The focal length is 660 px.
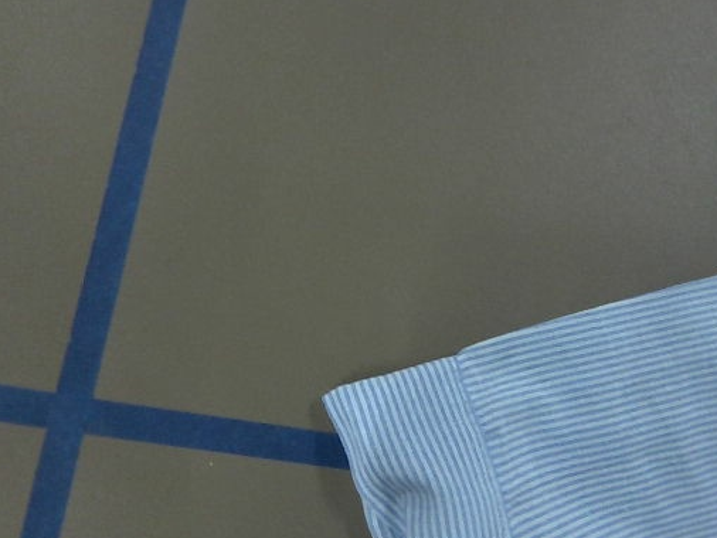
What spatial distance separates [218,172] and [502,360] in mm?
106

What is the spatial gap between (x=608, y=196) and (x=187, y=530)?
0.559 ft

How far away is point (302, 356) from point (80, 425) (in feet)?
0.214

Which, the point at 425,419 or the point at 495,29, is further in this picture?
the point at 495,29

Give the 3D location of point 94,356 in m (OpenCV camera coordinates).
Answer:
(-0.076, 0.025, 0.195)

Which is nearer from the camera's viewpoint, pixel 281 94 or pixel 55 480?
pixel 55 480

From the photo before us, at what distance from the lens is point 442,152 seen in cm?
21.7

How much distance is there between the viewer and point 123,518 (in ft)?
0.623

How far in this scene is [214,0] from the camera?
21.3 cm

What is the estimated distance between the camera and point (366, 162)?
0.213 m

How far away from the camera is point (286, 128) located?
0.211m

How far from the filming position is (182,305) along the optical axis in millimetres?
200

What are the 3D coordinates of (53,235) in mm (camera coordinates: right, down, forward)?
(-89, -10, 198)

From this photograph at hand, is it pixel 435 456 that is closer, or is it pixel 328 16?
pixel 435 456

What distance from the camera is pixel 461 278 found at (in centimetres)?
21.2

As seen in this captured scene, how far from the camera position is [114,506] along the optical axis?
0.190 meters

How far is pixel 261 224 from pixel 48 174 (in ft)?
0.207

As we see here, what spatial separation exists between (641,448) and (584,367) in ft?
0.104

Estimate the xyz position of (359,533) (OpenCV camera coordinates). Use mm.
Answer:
(0, 79, 198)

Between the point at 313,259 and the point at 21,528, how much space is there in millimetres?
110

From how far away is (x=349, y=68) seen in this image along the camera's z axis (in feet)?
0.709
